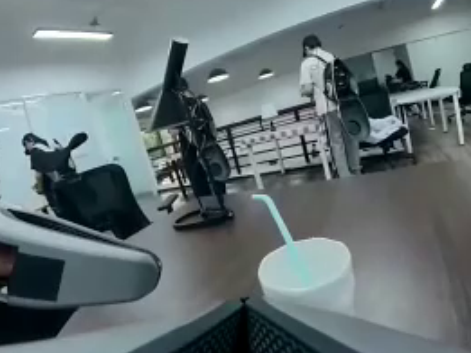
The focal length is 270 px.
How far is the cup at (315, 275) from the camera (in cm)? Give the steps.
Real span ≈ 9.6 cm
Endpoints: (258, 275), (354, 275)
Span in the image = 354 - 258 = 96 px
Distance = focal length · real span / span in the image = 270 · 9.6 / 96 = 27.0 cm
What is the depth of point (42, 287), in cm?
10.0
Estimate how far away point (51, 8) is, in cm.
325.4
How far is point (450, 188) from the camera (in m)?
0.506
